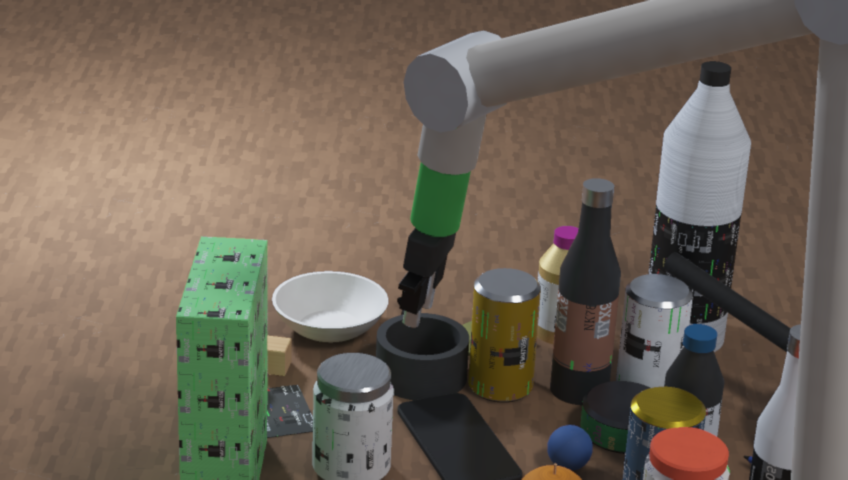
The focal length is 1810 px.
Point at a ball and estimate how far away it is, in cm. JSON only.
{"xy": [570, 447], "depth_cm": 168.5}
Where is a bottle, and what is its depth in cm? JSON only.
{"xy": [703, 189], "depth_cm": 181.8}
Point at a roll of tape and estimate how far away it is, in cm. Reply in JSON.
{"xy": [429, 368], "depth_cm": 179.1}
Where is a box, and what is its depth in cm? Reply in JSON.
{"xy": [223, 361], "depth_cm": 152.5}
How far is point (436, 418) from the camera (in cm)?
176.6
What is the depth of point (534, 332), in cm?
178.9
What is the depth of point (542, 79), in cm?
130.9
